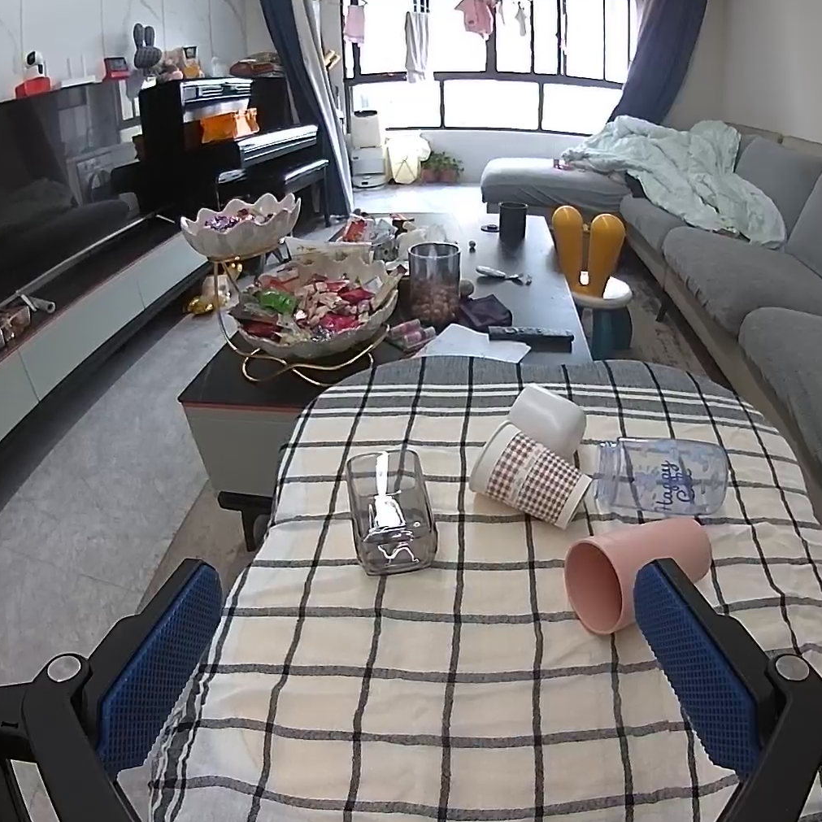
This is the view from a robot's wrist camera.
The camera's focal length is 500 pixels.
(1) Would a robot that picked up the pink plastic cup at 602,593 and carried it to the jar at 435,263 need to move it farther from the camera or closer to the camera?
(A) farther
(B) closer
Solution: (A) farther
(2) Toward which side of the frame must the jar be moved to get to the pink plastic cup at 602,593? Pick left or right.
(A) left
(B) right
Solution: (B) right
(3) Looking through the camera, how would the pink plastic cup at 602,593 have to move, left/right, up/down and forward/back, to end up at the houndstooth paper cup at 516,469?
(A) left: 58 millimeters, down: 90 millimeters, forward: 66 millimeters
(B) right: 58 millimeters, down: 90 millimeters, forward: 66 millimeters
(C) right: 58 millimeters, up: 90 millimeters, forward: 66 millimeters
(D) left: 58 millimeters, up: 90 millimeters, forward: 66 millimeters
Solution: (D) left: 58 millimeters, up: 90 millimeters, forward: 66 millimeters
